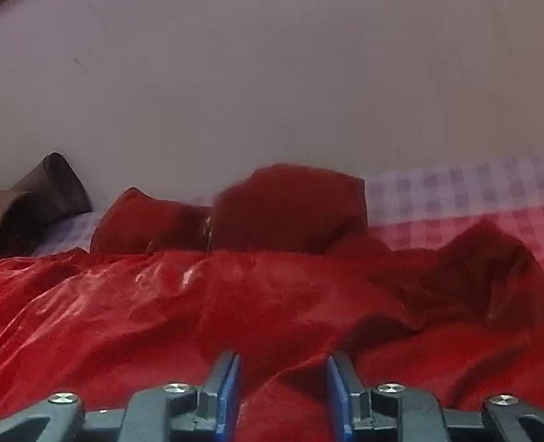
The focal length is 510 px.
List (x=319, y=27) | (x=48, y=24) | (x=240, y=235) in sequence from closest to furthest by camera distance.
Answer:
(x=240, y=235)
(x=319, y=27)
(x=48, y=24)

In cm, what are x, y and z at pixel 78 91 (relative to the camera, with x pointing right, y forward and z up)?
(-24.1, 60.5, 16.2)

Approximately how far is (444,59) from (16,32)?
53.6 centimetres

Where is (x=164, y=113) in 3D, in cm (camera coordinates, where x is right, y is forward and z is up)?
(-12.1, 56.7, 12.0)

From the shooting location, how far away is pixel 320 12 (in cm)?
45.2

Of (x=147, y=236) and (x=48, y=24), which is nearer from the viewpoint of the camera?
(x=147, y=236)

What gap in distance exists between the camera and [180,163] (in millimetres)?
592

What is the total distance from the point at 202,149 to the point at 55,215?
0.775 ft

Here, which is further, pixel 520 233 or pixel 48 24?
pixel 48 24

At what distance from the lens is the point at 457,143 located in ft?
1.474

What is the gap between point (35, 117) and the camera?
2.155 feet

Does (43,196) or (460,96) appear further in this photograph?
(43,196)

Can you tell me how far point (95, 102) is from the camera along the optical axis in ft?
1.969

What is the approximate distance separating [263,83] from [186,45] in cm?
9.5

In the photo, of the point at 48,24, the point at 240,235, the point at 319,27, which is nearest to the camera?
the point at 240,235

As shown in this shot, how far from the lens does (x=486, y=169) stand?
17.32 inches

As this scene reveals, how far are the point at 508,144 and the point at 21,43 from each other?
1.965 feet

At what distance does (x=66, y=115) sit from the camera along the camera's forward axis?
2.068 ft

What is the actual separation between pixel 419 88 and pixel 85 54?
38.7 cm

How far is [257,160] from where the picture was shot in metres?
0.548

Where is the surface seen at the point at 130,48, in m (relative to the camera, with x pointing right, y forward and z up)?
(-0.159, 0.548, 0.193)

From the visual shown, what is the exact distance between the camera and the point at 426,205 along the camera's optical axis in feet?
1.459

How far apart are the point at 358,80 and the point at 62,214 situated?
16.61 inches
